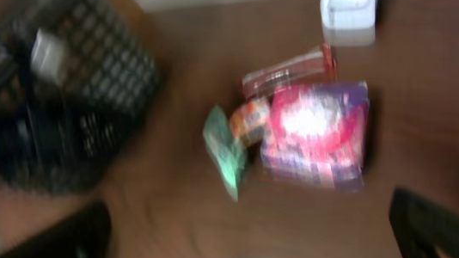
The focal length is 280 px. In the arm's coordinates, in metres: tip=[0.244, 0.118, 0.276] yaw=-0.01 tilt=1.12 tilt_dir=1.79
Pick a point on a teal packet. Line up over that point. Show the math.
Teal packet: at (224, 147)
Going straight down, the gripper lands: below the picture
Error right in the picture ≈ -0.140 m
Error up in the picture ≈ 0.177 m
Picture right, in the arm's axes = (cos(yaw), sin(yaw)) = (cos(-0.01), sin(-0.01)) = (1.000, -0.010)
Picture up, in the arm's axes = (-sin(yaw), cos(yaw)) = (0.010, 1.000)
Move = error right × picture right + error up × picture up = -0.140 × (1.000, -0.010) + 0.177 × (0.010, 1.000) = (-0.138, 0.178) m
Goal = tip + move = (0.244, 0.118) + (-0.138, 0.178) = (0.106, 0.296) m
Length of the move = √((-0.138)² + 0.178²) = 0.225 m
Already lined up (within 0.02 m)? 0.225 ≥ 0.02, so no
